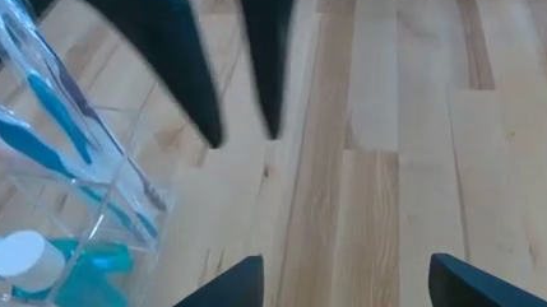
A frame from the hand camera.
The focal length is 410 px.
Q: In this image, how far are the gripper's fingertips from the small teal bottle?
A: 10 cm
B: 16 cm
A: B
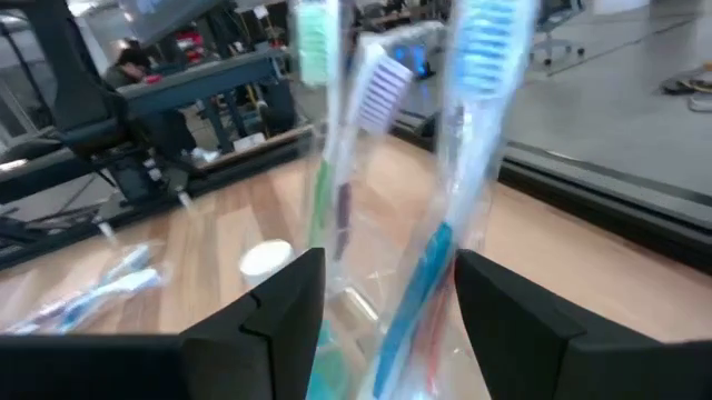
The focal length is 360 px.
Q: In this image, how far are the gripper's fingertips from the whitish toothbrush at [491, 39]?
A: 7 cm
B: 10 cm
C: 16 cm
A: A
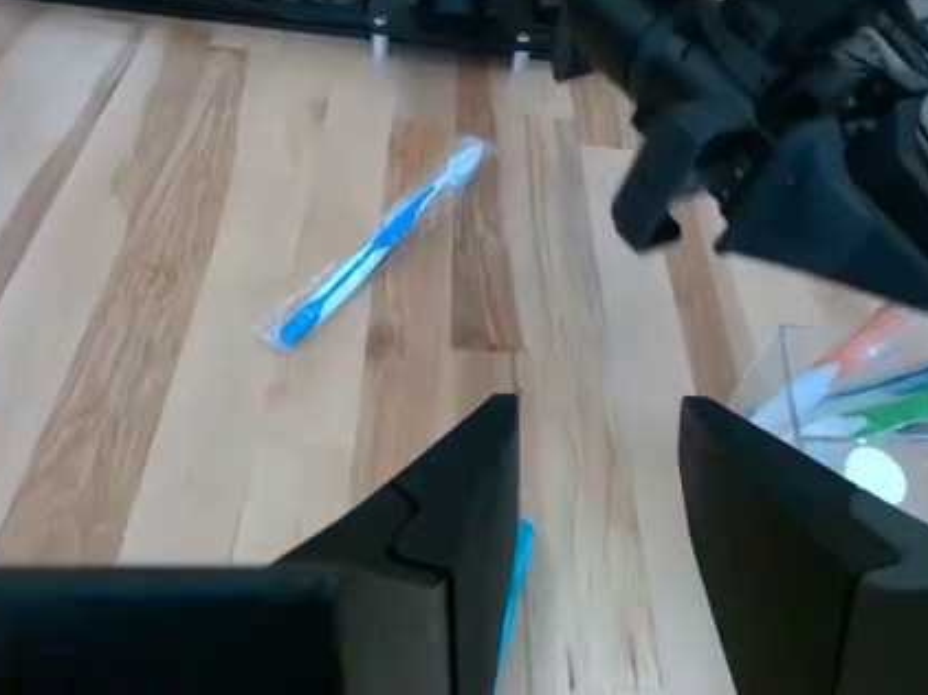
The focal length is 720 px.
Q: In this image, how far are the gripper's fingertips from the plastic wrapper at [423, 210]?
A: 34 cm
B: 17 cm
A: A
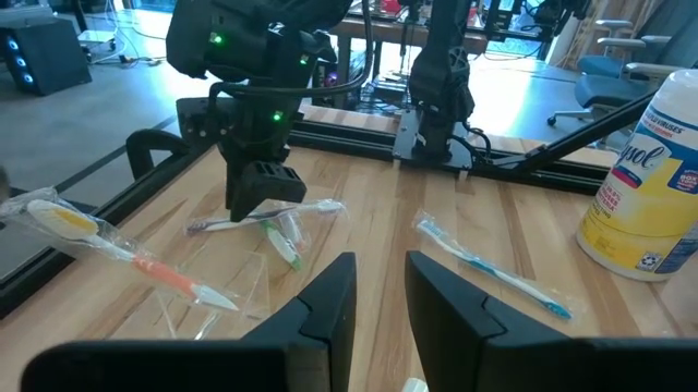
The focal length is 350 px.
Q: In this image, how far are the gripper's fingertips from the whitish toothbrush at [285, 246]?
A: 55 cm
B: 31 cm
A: B
